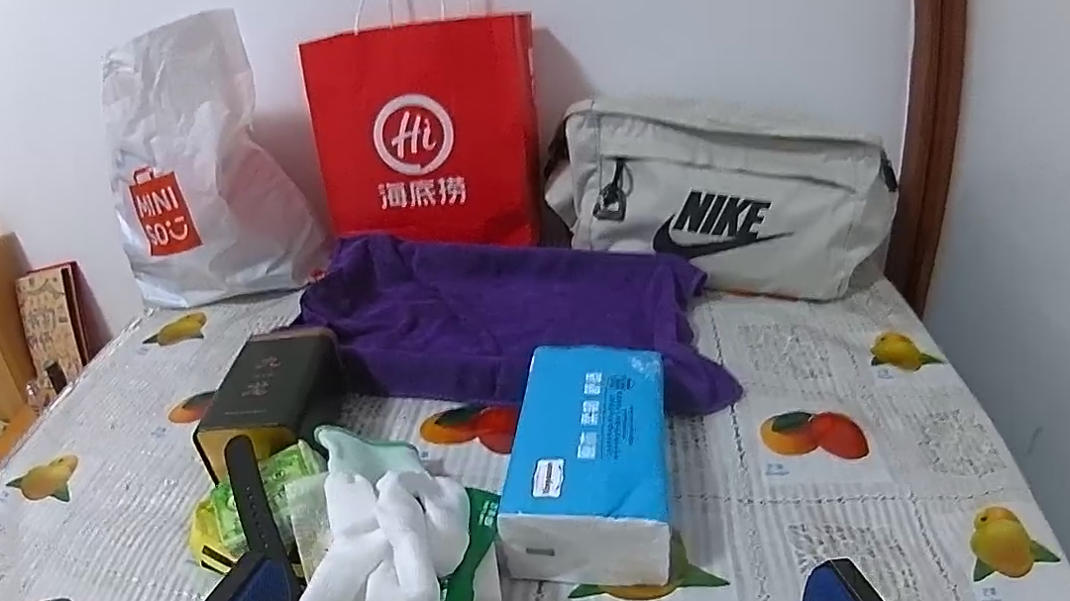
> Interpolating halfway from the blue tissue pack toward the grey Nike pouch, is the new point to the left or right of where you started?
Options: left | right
right
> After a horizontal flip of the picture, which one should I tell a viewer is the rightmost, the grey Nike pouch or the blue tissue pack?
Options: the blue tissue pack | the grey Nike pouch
the blue tissue pack
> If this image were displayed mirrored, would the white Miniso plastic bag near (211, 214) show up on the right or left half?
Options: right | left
right
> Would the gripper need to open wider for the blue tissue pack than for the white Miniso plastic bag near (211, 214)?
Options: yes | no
no
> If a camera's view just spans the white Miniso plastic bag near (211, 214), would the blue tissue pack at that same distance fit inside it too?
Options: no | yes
yes
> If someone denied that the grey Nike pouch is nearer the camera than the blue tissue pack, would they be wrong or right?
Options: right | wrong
right
